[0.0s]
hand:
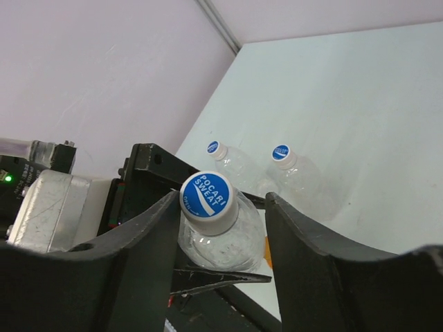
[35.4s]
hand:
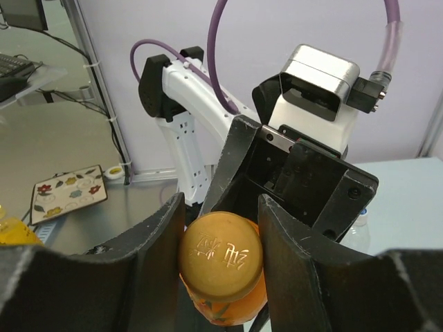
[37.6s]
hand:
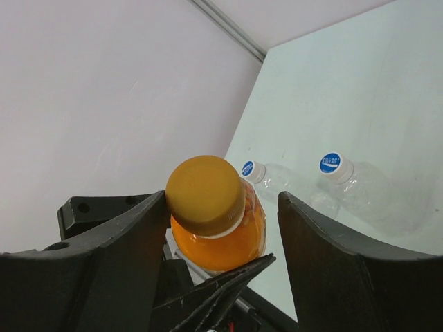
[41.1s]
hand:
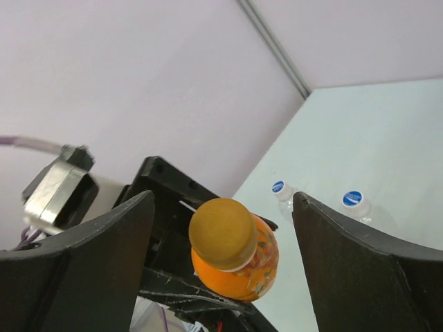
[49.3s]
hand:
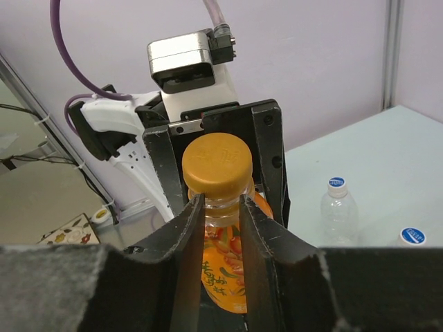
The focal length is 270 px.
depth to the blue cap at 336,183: 45.0cm
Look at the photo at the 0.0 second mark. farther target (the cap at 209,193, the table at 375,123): the table
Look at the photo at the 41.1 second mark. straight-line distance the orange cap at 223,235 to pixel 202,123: 74.9cm
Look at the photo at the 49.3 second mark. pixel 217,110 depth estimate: 20.8cm
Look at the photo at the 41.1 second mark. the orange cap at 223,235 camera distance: 14.8cm
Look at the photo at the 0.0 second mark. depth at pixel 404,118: 51.5cm
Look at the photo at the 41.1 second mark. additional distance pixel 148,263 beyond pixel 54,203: 6.2cm
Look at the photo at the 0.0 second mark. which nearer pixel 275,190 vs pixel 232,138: pixel 275,190
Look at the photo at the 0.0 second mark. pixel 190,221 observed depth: 14.3cm
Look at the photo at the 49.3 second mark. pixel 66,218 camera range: 94.8cm
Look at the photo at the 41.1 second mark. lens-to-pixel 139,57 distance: 74.4cm
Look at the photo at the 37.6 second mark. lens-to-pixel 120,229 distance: 9.2cm
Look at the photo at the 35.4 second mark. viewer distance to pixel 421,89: 80.4cm
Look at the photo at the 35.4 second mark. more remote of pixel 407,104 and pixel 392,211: pixel 407,104
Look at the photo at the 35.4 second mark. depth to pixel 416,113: 85.1cm
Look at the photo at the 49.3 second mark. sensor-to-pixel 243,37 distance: 72.9cm
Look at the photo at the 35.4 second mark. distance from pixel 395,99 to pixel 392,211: 35.2cm
